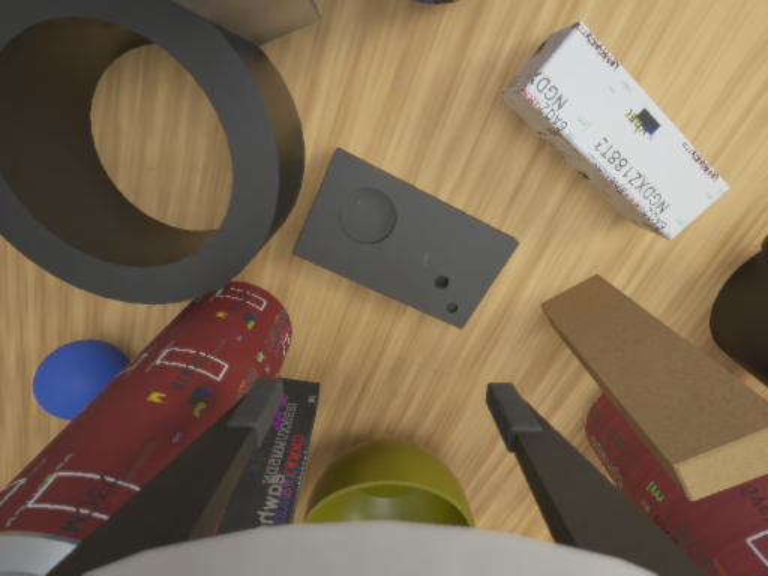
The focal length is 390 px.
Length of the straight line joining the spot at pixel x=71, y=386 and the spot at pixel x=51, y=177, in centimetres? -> 9
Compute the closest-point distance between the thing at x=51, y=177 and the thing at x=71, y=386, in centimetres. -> 5
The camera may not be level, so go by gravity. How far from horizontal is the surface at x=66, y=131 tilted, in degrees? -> 90
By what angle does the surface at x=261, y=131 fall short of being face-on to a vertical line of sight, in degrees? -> 0
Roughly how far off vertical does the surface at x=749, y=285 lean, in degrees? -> 4
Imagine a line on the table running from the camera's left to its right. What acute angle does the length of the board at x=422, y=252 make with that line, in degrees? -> 26
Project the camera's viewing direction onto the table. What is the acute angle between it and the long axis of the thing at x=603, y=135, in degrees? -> 51
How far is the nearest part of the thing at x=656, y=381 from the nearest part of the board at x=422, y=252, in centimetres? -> 3
